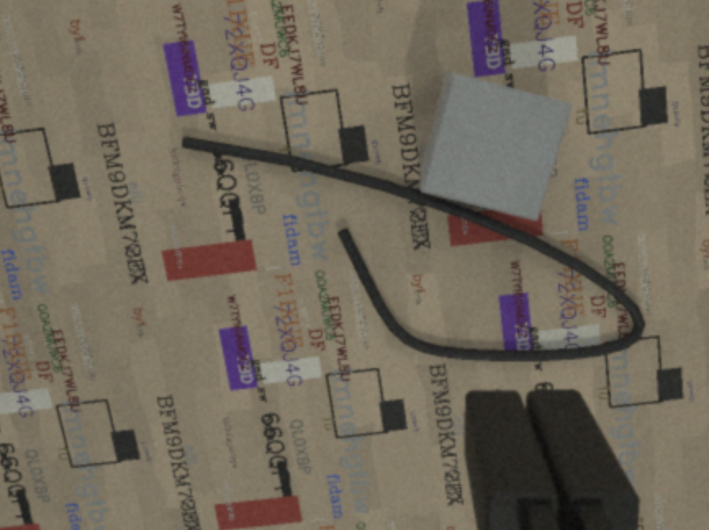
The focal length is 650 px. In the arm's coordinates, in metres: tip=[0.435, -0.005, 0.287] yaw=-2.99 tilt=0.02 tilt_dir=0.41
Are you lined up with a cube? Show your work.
Cube: at (493, 146)
Spot straight below the gripper: (449, 183)
Offset right in the picture ≈ 0.016 m
Offset up in the picture ≈ 0.028 m
Picture right, in the arm's axes = (cos(yaw), sin(yaw)) = (cos(-2.99), sin(-2.99)) = (-0.989, -0.151)
Picture up, in the arm's axes = (-sin(yaw), cos(yaw)) = (0.151, -0.989)
Move = offset right · picture right + offset up · picture up = 0.016 · (-0.989, -0.151) + 0.028 · (0.151, -0.989) = (-0.012, -0.030) m
New position = tip + move = (0.435, -0.005) + (-0.012, -0.030) = (0.423, -0.035) m
Distance to move = √((-0.012)² + (-0.030)²) = 0.032 m
Lined up (within 0.02 m)? 0.032 ≥ 0.02, so no
